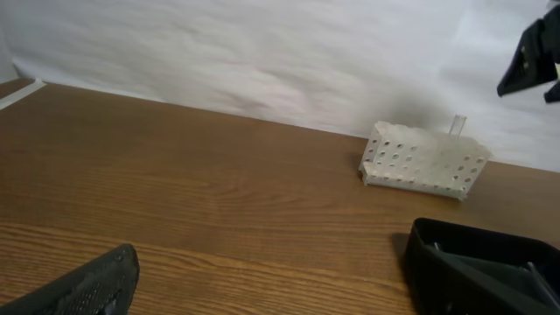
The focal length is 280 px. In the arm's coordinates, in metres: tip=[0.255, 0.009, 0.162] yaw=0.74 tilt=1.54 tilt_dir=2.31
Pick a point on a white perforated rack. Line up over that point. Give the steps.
White perforated rack: at (423, 161)
Where the gripper would land: below the picture
Offset right in the picture ≈ 0.242 m
Offset up in the picture ≈ 0.349 m
Picture right, in the arm's axes = (cos(yaw), sin(yaw)) = (cos(0.74), sin(0.74)) = (0.738, 0.674)
Picture up, in the arm's axes = (-sin(yaw), cos(yaw)) = (-0.674, 0.738)
Move = offset right × picture right + offset up × picture up = 0.242 × (0.738, 0.674) + 0.349 × (-0.674, 0.738) = (-0.057, 0.421) m
Goal = tip + move = (0.255, 0.009) + (-0.057, 0.421) = (0.198, 0.430) m
Distance to move = √((-0.057)² + 0.421²) = 0.425 m
Lined up to begin with (within 0.02 m)? 0.425 ≥ 0.02, so no
